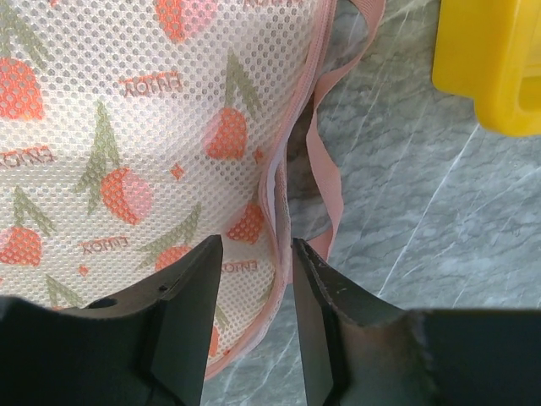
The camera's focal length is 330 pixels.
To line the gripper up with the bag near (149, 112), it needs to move 4.1 cm left.
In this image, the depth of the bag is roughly 12.7 cm.
